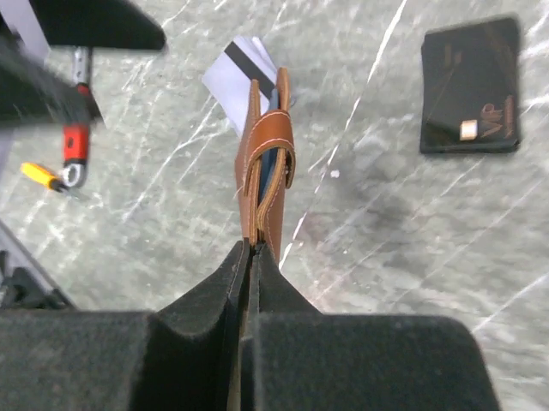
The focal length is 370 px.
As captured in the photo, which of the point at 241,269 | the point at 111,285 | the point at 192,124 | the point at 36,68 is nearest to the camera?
the point at 241,269

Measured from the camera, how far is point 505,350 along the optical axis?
220 mm

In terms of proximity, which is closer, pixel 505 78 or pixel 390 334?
pixel 390 334

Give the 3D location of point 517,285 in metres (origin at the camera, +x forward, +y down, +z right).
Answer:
(0.222, 0.047, 0.144)

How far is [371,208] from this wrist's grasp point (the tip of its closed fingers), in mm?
147

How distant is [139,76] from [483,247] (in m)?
0.391

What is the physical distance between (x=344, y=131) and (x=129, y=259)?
26.0cm

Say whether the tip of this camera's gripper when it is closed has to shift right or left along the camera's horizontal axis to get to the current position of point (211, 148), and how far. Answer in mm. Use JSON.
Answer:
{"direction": "left", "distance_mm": 52}

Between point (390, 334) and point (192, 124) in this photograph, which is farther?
point (192, 124)

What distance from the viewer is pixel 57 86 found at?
0.473 feet

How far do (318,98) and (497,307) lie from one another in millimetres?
198

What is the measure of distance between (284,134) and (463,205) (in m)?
0.148

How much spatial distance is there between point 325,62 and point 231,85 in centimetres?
8.8

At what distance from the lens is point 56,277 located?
454 millimetres

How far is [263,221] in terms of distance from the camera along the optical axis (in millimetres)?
144

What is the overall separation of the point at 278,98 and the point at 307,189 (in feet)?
0.399

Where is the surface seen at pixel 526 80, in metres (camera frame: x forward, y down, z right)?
(0.236, -0.079, 0.159)

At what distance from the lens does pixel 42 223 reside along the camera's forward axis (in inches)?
19.22

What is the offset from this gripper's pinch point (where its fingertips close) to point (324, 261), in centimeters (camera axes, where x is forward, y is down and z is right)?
(13.5, 2.5, 4.7)

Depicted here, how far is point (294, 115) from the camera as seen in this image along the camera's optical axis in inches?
12.48

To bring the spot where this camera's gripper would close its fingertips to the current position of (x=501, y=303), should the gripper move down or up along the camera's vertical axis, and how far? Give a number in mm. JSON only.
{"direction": "down", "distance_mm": 41}

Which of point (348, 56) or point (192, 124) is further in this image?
point (192, 124)

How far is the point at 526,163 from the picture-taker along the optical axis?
229 mm

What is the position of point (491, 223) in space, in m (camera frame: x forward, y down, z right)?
(0.233, 0.011, 0.135)

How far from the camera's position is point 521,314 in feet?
0.719

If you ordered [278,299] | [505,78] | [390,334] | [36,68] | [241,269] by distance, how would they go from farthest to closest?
[505,78]
[36,68]
[241,269]
[278,299]
[390,334]

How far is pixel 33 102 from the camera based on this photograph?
5.76 inches
